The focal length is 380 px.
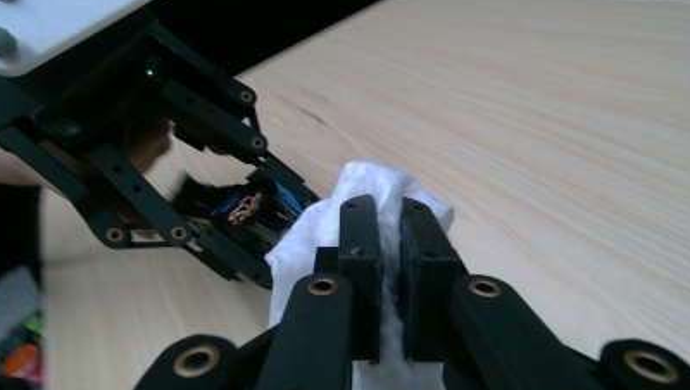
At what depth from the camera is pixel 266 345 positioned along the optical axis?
0.210ft

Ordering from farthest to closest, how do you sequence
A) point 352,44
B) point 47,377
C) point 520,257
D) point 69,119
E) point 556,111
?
point 352,44, point 556,111, point 47,377, point 520,257, point 69,119

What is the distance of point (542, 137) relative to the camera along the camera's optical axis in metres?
0.27

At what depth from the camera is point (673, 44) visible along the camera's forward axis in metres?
0.31

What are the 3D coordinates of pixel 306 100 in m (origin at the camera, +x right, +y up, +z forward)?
(-0.041, 0.099, 0.398)

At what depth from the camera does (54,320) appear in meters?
0.26

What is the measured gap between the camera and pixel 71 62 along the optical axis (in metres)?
0.13

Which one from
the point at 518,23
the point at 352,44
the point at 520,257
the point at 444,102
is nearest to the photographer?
the point at 520,257

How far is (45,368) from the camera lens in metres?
0.23

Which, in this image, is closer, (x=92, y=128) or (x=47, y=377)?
(x=92, y=128)

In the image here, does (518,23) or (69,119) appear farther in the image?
(518,23)

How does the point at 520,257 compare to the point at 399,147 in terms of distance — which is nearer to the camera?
the point at 520,257

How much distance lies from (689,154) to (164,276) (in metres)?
0.34

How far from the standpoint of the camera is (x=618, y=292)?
0.582 ft

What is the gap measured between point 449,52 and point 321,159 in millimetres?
193

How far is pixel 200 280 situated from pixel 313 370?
0.22 m

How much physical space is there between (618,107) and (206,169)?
0.34m

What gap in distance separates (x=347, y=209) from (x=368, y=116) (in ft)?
0.87

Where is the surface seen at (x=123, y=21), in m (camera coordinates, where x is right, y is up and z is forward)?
(-0.085, 0.066, 0.143)

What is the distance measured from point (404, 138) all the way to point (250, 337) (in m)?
0.19

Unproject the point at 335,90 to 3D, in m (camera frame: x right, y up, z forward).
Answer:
(-0.010, 0.110, 0.395)

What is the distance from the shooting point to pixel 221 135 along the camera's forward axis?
0.548 feet

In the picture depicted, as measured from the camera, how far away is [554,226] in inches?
8.35
